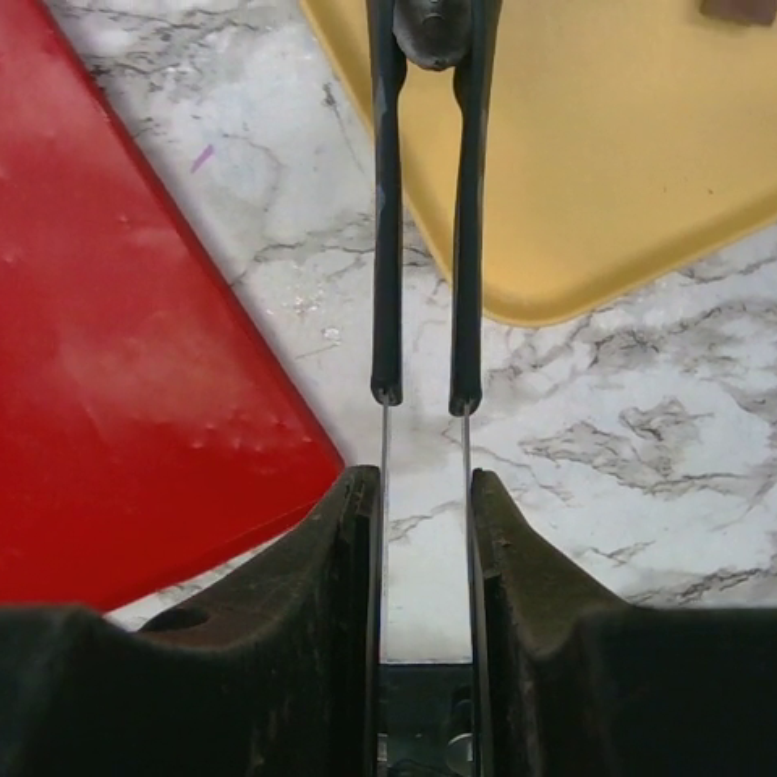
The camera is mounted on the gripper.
Projected onto the approach axis, the distance from the fingertips to the yellow tray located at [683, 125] comes to 5 inches.
Relative to the jaws, the side-to-side position of the yellow tray is 3 inches right.
